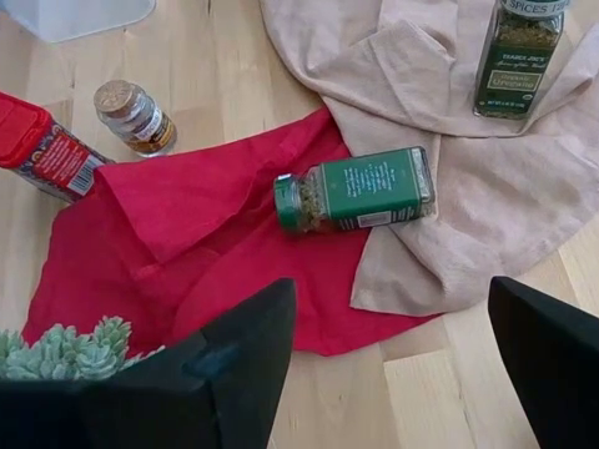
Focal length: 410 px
Looking through the wrist camera, on which side of the gripper would you find the lid @ 287,198: right or left?
(A) left (B) right
(A) left
For someone facing the lens head-on, which arm, right or left, would have to reach across their body to touch the red cloth @ 171,243?
(A) left (B) right
(A) left
If I add a logo on one half, which half keeps it off the part of the red cloth @ 171,243, right or left?
(A) right (B) left
(A) right
